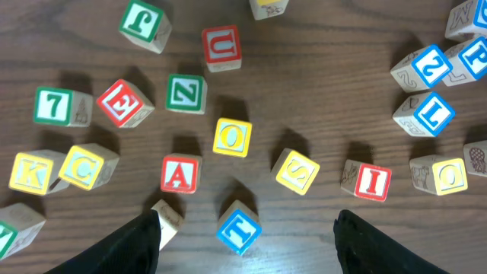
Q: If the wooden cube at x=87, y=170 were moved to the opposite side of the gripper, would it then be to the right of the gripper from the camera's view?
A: Yes
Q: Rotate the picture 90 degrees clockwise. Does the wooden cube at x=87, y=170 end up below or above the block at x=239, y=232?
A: Above
